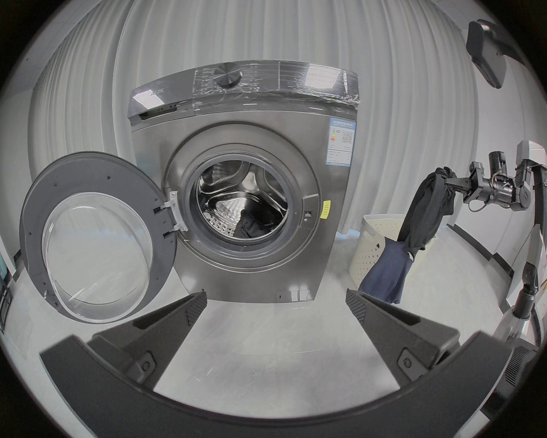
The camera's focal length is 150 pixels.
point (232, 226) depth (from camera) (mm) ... 705
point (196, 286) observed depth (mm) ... 556
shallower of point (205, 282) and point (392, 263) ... point (392, 263)
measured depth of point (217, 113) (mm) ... 269
